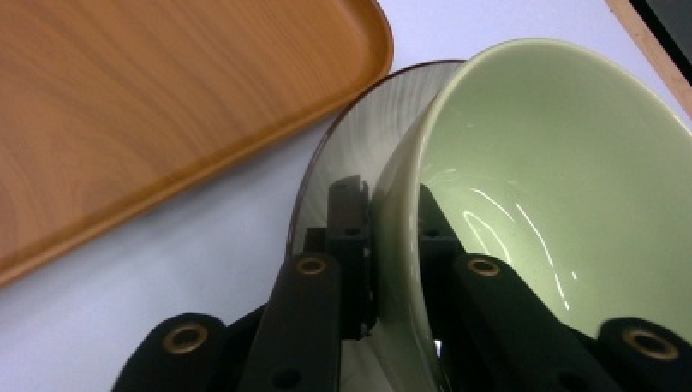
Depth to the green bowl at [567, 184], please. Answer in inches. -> 5.2
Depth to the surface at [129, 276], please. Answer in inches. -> 4.3
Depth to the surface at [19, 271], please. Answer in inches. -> 3.5
